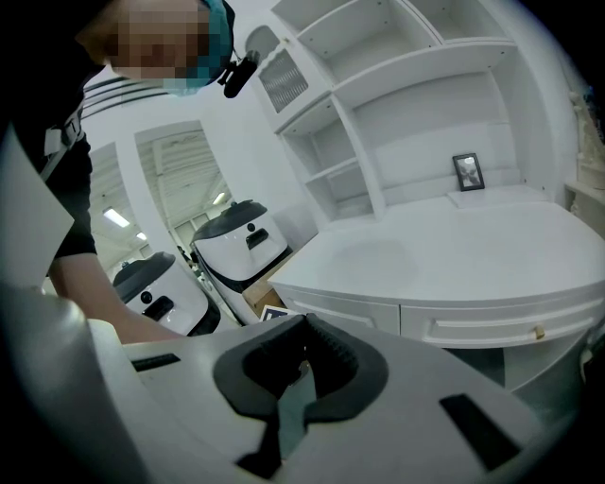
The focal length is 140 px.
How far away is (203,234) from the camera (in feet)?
2.493

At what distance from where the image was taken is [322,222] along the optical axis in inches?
28.19

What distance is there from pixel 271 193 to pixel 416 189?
3.345 ft

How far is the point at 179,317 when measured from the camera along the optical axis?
53.3cm

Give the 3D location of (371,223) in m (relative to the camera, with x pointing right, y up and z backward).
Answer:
(0.267, 0.088, -0.549)

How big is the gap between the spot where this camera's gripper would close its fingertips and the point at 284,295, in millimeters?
400

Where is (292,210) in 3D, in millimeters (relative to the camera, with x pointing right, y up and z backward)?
(-102, 278, -1118)

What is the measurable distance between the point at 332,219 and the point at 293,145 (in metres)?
0.432

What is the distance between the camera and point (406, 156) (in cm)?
52.2

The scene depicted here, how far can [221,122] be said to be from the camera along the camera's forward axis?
3.375ft

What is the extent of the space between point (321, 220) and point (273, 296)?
0.429m

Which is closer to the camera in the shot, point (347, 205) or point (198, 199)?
point (347, 205)

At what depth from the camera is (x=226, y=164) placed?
4.241 ft

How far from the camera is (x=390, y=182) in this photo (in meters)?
0.623

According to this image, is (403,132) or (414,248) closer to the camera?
(414,248)

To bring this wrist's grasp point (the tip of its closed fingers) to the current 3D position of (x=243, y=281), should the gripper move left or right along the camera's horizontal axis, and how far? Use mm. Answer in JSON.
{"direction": "left", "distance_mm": 364}

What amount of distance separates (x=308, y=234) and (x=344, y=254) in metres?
0.737

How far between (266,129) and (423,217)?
43.79 inches

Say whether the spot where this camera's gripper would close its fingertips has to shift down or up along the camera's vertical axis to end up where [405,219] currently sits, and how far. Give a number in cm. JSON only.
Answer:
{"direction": "up", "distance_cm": 14.6}

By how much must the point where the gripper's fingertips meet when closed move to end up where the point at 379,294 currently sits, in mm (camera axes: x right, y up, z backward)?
(148, -41, -141)

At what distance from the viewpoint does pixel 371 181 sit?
482mm

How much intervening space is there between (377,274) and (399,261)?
0.210 feet

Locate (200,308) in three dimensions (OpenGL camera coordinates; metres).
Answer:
(-0.568, -0.345, -0.640)

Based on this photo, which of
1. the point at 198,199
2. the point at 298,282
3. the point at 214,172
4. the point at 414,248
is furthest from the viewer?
the point at 198,199

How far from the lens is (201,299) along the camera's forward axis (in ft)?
2.228

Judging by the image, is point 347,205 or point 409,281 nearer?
point 409,281

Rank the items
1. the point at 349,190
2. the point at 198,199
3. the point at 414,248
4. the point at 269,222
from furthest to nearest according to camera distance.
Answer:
the point at 198,199 → the point at 269,222 → the point at 349,190 → the point at 414,248
